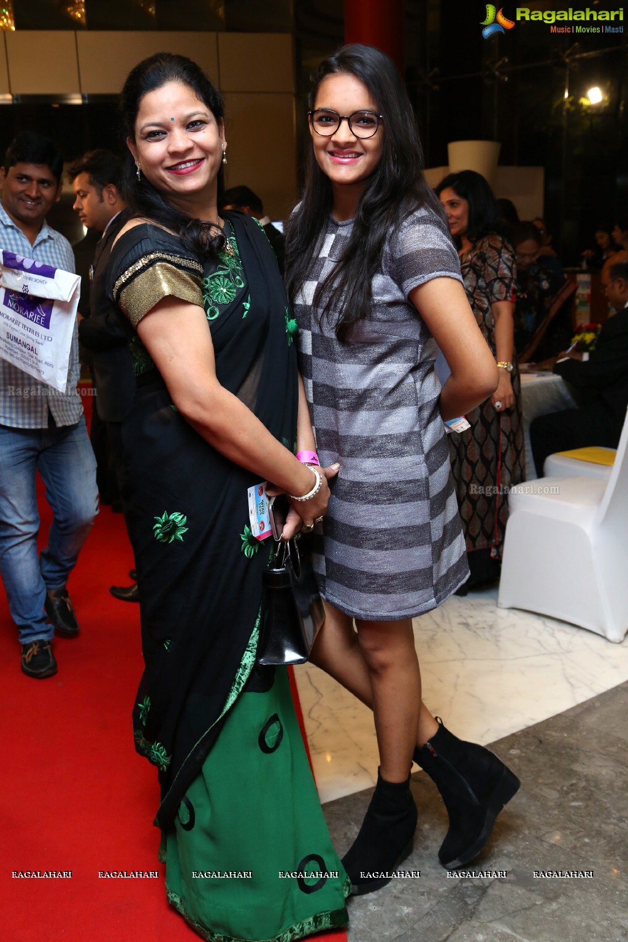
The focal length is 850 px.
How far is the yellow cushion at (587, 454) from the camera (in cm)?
352.0
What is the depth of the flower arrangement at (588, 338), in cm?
417.6
